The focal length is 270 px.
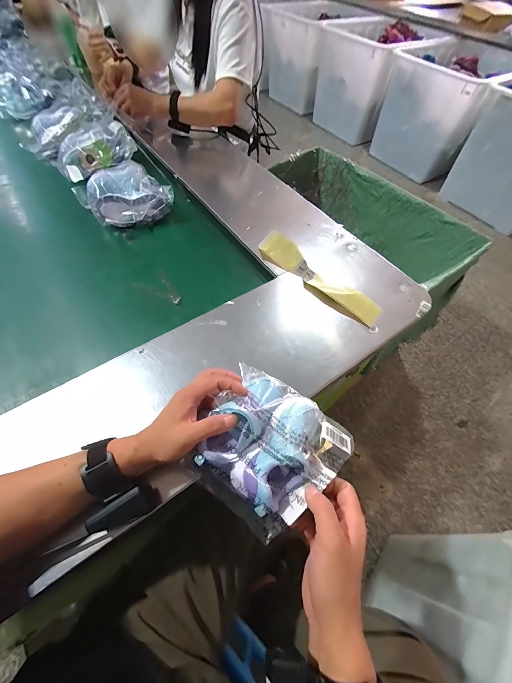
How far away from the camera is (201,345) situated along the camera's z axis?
1.569 feet

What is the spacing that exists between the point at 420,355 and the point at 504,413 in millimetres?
400

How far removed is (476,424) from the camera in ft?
3.80

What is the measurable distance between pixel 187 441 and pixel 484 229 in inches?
98.14

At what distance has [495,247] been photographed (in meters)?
1.79

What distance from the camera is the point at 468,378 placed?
1275mm

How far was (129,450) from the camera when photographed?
12.65 inches

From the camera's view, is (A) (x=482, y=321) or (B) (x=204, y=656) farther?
(A) (x=482, y=321)

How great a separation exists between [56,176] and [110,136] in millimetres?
220

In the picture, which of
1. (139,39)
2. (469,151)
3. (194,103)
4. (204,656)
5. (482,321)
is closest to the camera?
(204,656)

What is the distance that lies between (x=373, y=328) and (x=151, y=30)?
5.271 ft

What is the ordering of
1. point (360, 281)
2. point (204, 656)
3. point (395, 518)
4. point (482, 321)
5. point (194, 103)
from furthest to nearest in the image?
point (482, 321) > point (395, 518) > point (194, 103) > point (360, 281) > point (204, 656)

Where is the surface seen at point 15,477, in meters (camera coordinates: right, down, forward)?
(-0.273, 0.154, 0.304)

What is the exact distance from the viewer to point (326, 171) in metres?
1.16

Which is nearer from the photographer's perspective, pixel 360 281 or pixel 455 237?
pixel 360 281

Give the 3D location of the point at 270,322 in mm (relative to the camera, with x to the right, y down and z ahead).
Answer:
(27, -37, 516)

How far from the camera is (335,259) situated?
2.081 ft

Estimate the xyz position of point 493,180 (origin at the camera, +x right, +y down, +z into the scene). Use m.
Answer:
(1.588, -1.079, 1.796)

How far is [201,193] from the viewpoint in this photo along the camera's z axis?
1.09 meters

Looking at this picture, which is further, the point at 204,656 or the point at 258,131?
the point at 258,131

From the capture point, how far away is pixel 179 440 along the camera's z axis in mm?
308

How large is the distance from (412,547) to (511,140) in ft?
7.62

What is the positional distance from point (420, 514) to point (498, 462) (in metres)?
0.40
